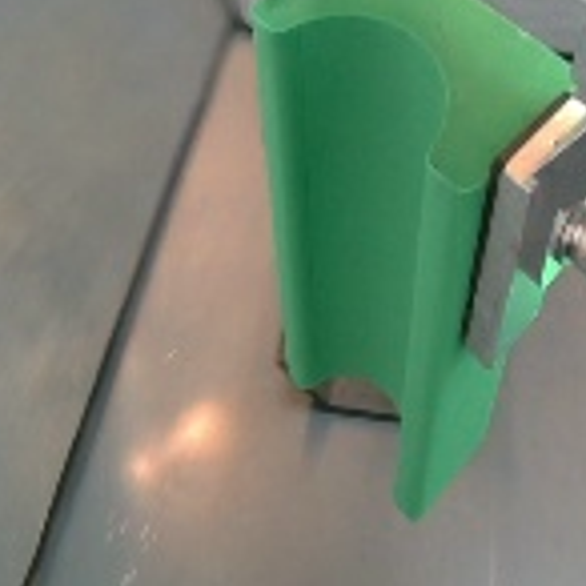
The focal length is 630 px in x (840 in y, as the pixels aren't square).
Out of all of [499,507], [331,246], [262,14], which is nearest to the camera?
[262,14]

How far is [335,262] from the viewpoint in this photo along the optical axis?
0.182 meters

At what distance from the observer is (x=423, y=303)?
13.9cm

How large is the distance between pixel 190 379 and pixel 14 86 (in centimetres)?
18.6

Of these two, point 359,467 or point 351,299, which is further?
point 359,467

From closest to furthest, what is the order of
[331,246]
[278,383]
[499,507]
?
1. [331,246]
2. [499,507]
3. [278,383]

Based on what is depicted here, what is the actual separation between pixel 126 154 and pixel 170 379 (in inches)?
5.48

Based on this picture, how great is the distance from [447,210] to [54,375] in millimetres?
323

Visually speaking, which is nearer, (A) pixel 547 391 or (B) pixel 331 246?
(B) pixel 331 246

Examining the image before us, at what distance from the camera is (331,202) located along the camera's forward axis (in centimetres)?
17.1

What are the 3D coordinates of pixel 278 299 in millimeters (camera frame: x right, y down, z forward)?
(-9, 3, 432)

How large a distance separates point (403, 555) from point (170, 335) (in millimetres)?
190

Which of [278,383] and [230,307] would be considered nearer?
[278,383]

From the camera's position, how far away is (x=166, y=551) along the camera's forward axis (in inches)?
13.84

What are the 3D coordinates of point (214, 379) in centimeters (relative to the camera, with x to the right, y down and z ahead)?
(-4.9, 4.2, 40.5)

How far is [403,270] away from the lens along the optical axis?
18.0cm

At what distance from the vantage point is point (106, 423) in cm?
39.9

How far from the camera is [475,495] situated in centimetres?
34.4

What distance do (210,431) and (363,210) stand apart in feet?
0.785

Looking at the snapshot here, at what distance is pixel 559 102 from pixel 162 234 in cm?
38.5

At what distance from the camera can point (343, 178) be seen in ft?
0.547

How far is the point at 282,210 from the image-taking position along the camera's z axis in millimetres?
168

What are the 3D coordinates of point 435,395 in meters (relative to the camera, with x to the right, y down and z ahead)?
(0.036, 0.019, 0.156)
